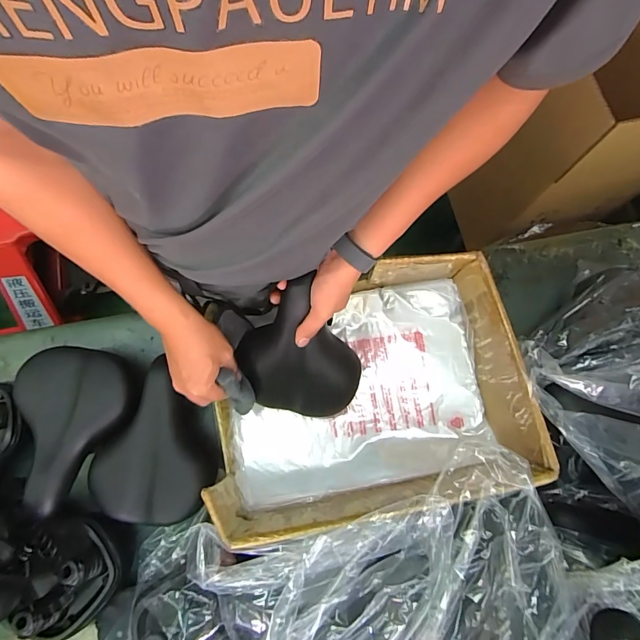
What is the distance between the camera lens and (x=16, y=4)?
15.4 centimetres

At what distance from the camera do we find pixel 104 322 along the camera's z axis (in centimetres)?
75.5

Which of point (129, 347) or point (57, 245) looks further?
point (129, 347)

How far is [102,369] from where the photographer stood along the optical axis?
627 millimetres

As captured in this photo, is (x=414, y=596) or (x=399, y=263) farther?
(x=399, y=263)

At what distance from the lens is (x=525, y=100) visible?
1.137 ft

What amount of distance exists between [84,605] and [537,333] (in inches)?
31.71

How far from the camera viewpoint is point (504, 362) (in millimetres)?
544

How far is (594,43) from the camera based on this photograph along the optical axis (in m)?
0.293

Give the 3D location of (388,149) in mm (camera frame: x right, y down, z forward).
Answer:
(46, -114, 268)

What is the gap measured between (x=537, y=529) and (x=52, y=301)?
1.384m

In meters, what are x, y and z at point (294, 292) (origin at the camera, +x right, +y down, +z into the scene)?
(-0.032, -0.035, 0.499)

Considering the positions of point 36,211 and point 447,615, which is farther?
point 447,615

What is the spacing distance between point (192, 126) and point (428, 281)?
19.40 inches

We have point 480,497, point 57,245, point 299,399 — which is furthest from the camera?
point 299,399

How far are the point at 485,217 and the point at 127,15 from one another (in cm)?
94.2

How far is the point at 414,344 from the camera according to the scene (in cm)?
67.0

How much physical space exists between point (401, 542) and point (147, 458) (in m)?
0.382

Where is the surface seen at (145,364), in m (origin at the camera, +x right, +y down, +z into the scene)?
(-0.318, 0.081, 0.728)

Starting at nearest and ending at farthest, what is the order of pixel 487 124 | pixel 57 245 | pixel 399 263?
1. pixel 487 124
2. pixel 57 245
3. pixel 399 263

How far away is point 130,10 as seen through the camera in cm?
16.1

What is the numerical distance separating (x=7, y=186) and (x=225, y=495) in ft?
1.357

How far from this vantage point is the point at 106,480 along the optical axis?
0.599 m
